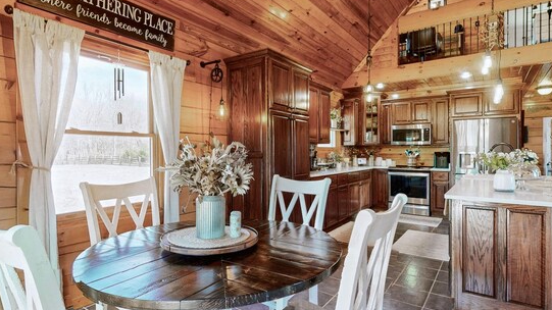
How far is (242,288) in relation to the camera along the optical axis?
106 centimetres

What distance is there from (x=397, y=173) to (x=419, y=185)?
18.0 inches

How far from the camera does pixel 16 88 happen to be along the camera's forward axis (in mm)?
2119

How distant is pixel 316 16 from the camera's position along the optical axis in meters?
4.30

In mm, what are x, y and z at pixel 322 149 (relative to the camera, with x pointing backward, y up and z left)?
(-5893, 113, -936)

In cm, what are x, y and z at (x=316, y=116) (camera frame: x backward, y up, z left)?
(-504, 65, -70)

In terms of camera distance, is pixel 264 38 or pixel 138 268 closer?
pixel 138 268

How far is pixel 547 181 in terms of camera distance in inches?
126

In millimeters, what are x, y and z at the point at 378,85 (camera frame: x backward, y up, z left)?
(-5927, 1402, -2053)

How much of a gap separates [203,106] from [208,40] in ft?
2.49

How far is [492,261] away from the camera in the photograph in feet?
7.26

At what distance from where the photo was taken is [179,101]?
118 inches

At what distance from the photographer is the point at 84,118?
253cm

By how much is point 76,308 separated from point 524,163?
4225mm

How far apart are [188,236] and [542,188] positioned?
3.03 metres

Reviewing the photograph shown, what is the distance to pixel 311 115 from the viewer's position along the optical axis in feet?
16.0

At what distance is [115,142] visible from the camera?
2.76 metres

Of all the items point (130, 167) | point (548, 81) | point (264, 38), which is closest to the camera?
point (130, 167)

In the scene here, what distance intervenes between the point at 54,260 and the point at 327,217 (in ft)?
10.6

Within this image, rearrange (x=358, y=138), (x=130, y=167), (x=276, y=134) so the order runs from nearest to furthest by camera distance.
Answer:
1. (x=130, y=167)
2. (x=276, y=134)
3. (x=358, y=138)

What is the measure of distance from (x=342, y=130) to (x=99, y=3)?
491 centimetres

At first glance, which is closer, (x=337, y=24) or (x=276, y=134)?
(x=276, y=134)

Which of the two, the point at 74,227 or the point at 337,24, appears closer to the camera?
the point at 74,227
